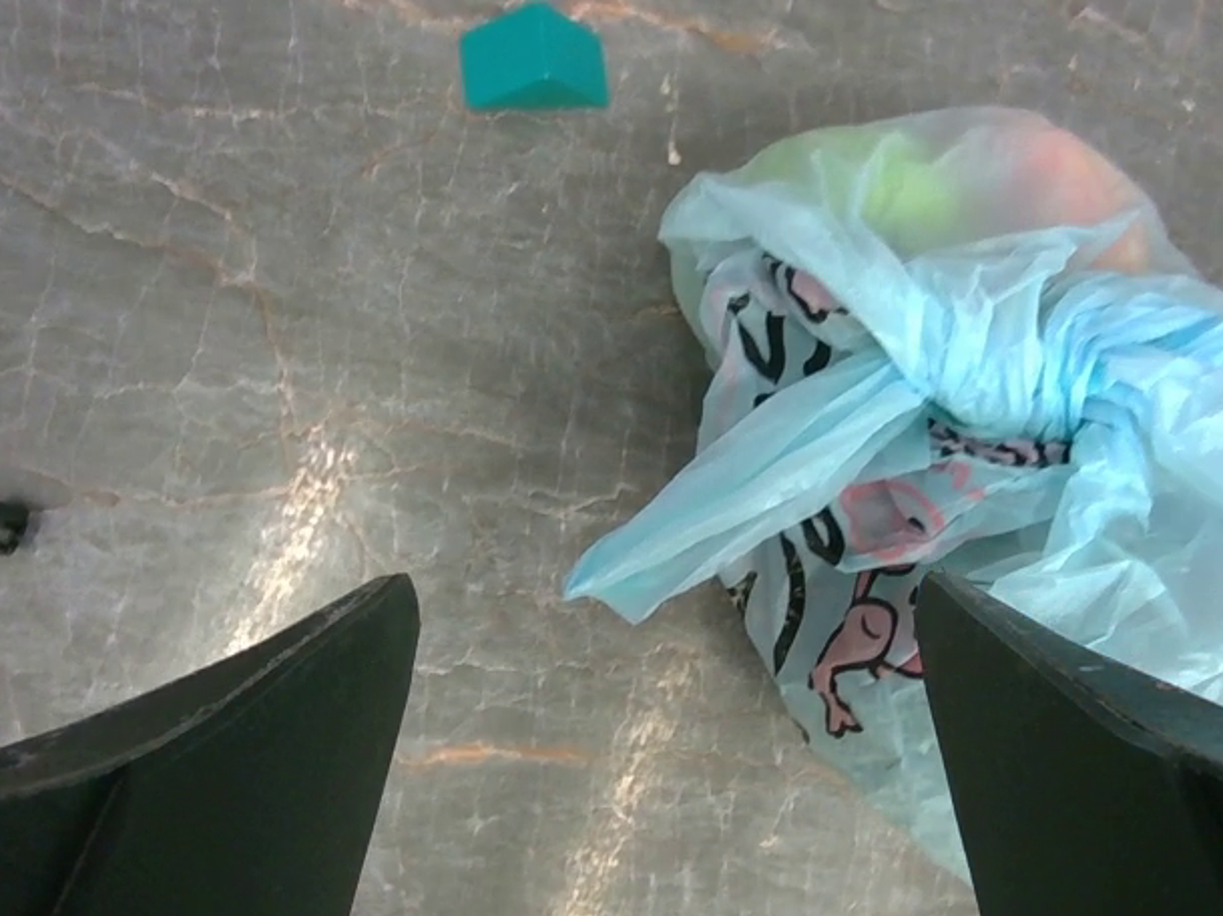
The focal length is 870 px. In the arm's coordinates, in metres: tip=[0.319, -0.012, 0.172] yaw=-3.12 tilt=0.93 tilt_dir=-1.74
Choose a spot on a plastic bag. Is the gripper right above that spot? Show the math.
Plastic bag: at (997, 412)
Where the gripper would land: (596, 568)
Gap right in the picture ~ 0.101 m
Gap up in the picture ~ 0.039 m
Picture right, in the arm's axes = (cos(yaw), sin(yaw)) = (cos(-3.12), sin(-3.12)) = (-1.000, -0.022)
Picture up, in the arm's axes = (-sin(yaw), cos(yaw)) = (0.022, -1.000)
Move = gap right * picture right + gap up * picture up = 0.101 * (-1.000, -0.022) + 0.039 * (0.022, -1.000) = (-0.100, -0.041) m
Goal = tip + move = (0.319, -0.012) + (-0.100, -0.041) = (0.219, -0.053) m
Distance to move = sqrt((-0.100)**2 + (-0.041)**2) = 0.108 m
Lined up (within 0.02 m)? 0.108 >= 0.02, so no
